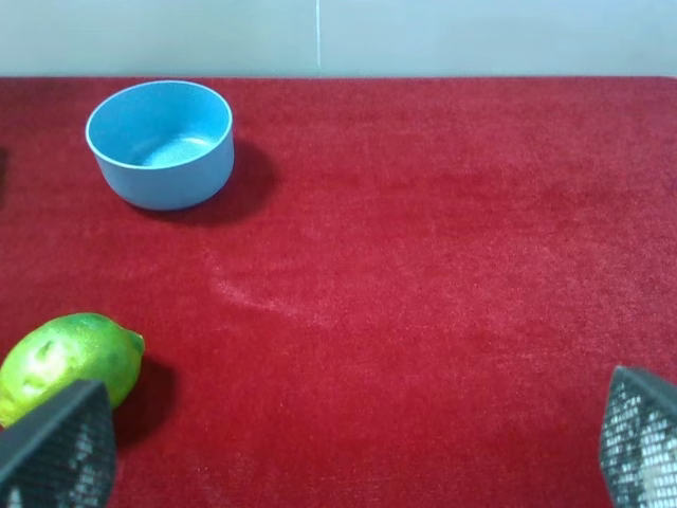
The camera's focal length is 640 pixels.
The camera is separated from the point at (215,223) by 0.521 meters.
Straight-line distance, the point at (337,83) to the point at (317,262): 0.239 meters.
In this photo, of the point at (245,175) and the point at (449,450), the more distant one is the point at (245,175).
